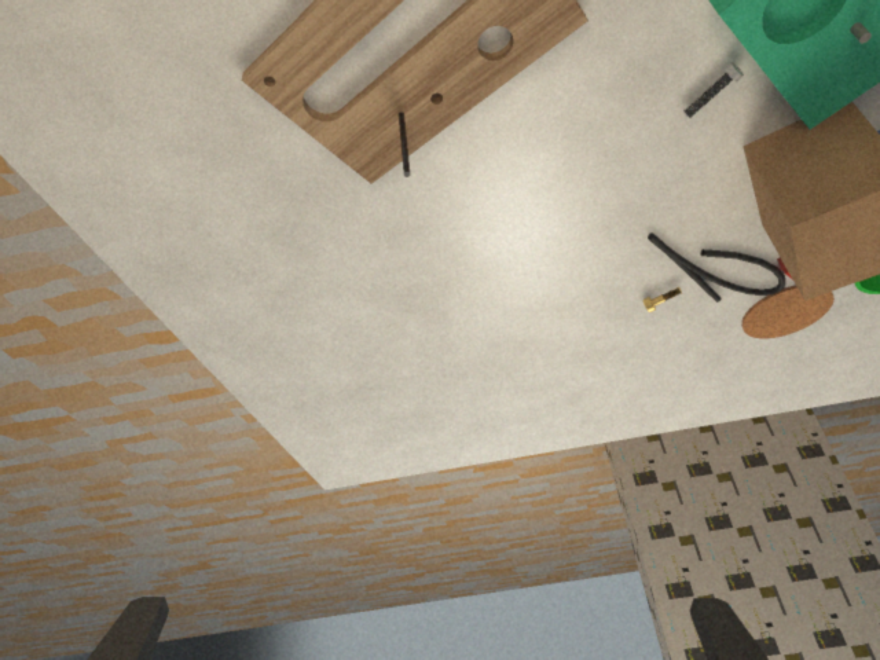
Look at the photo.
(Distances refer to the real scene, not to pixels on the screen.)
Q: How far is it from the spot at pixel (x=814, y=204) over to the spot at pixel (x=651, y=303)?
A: 0.21m
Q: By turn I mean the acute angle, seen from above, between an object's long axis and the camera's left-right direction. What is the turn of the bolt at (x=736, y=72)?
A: 55 deg
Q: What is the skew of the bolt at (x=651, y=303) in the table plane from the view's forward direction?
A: 56 deg
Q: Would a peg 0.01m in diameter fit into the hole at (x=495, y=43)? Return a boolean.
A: True
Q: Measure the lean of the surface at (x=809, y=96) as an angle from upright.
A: 90 deg
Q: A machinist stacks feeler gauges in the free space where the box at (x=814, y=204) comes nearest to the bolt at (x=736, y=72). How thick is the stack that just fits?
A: 0.06m
